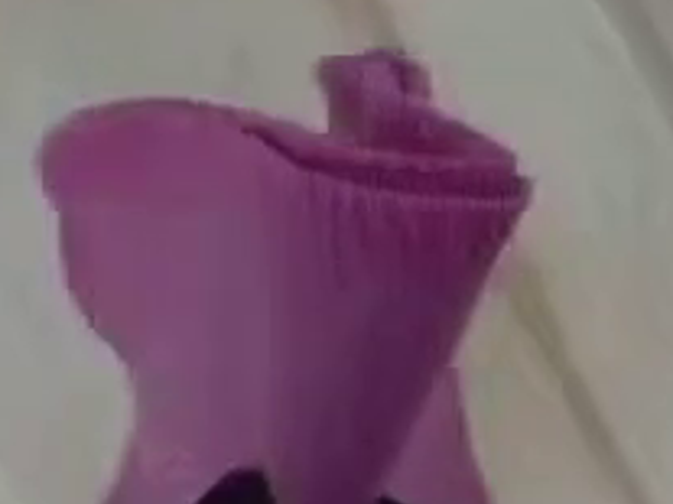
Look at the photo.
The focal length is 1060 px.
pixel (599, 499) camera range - 24cm
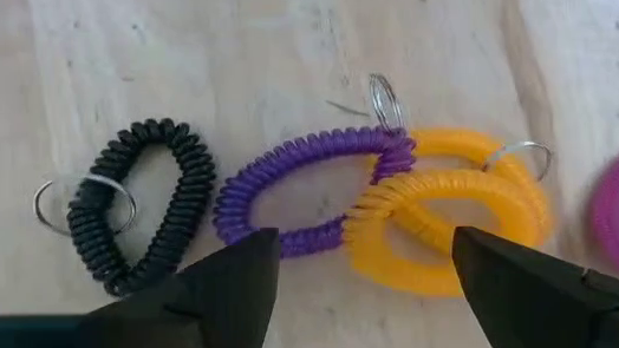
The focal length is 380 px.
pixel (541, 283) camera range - 7cm
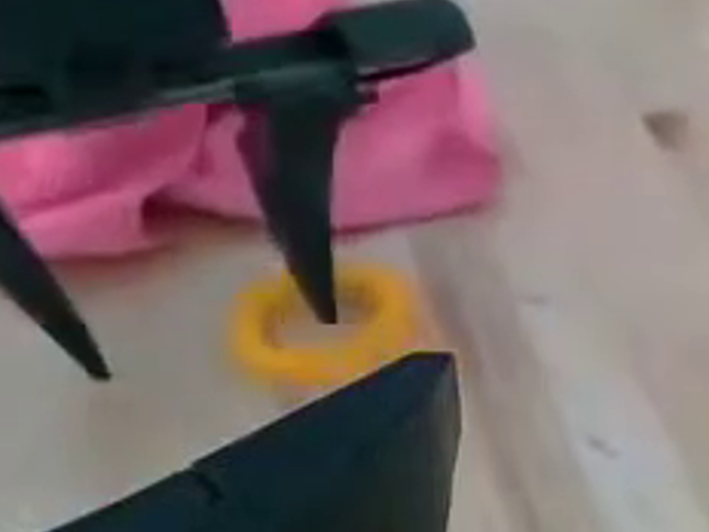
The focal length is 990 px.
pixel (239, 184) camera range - 36cm
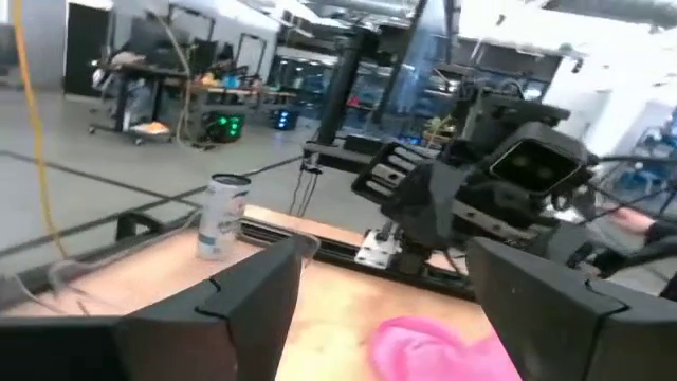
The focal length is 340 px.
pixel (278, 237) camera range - 62cm
